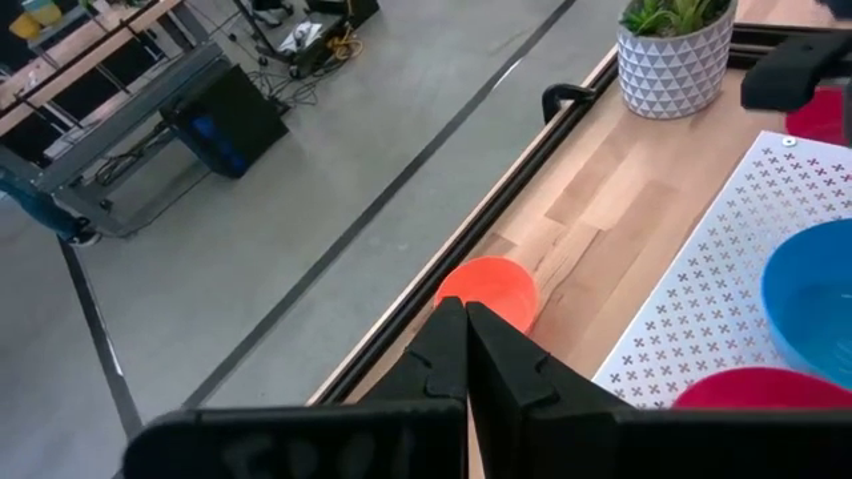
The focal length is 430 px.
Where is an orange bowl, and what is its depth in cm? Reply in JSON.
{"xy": [491, 289], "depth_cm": 51.7}
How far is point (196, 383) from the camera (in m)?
1.763
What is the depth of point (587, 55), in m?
2.137
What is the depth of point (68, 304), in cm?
245.2
